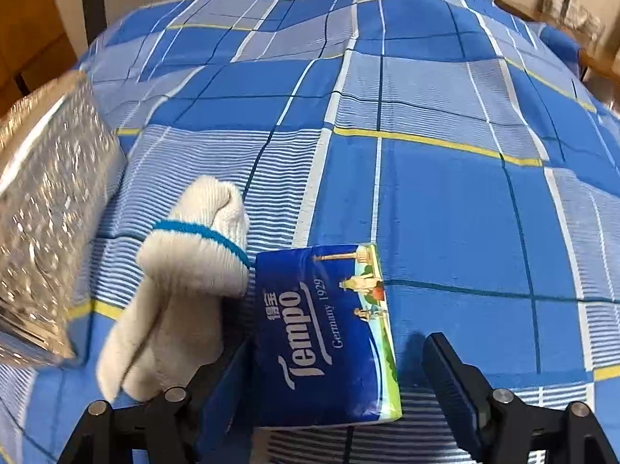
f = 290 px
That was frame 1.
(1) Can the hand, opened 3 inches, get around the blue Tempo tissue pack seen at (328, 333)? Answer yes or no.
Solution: Yes.
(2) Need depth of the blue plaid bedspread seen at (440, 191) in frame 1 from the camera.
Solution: In camera coordinates, the blue plaid bedspread seen at (440, 191) in frame 1 has a depth of 6.6 inches.
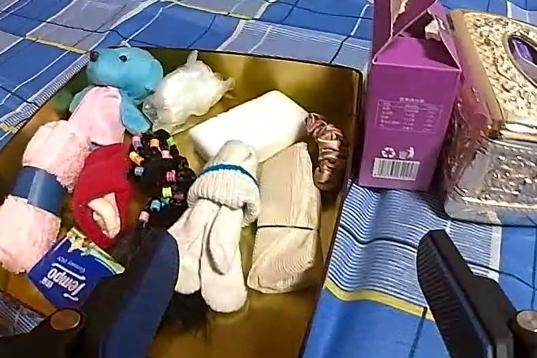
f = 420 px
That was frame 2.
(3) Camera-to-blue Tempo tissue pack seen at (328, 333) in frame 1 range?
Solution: The camera sees the blue Tempo tissue pack seen at (328, 333) in frame 1 at a depth of 4.0 inches.
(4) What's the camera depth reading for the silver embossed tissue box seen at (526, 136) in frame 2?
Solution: The silver embossed tissue box seen at (526, 136) in frame 2 sits 9.5 inches from the camera.
